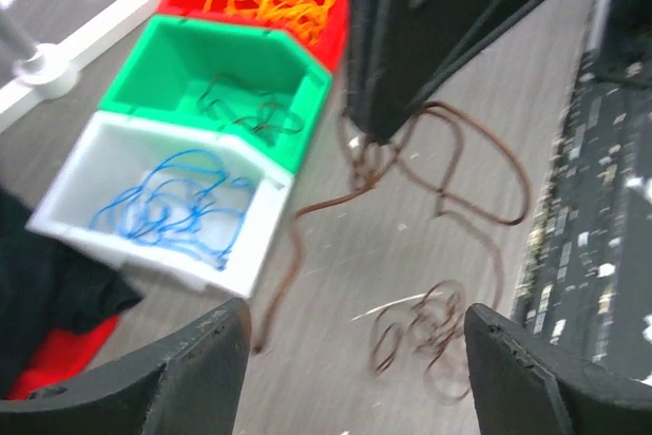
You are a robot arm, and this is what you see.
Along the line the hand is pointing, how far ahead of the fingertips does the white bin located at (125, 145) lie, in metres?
0.269 m.
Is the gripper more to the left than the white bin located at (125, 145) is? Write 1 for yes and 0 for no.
0
